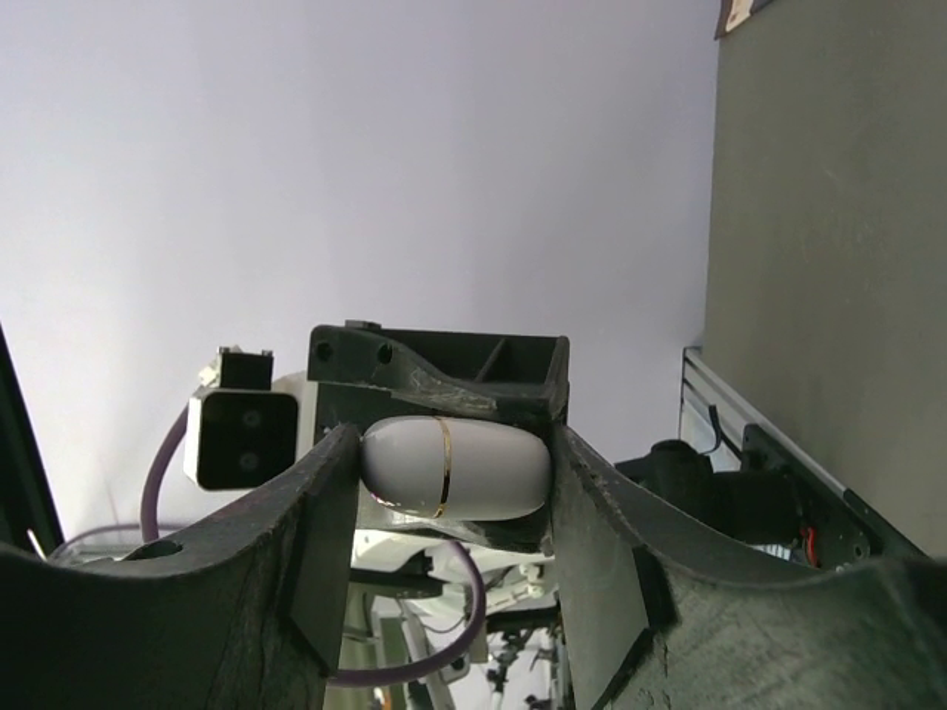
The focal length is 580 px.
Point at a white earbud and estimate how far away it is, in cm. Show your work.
Pixel: (429, 466)
Endpoints: (363, 462), (548, 476)
Size in pixels = √((548 - 363)² + (476 - 462)²) = 186 px
Real size ≈ 4.2 cm
Depth = focal length × real size / size in pixels = 580 × 4.2 / 186 = 13.1 cm
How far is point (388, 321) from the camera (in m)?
0.748
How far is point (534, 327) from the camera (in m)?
0.745
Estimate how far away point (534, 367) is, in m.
0.207
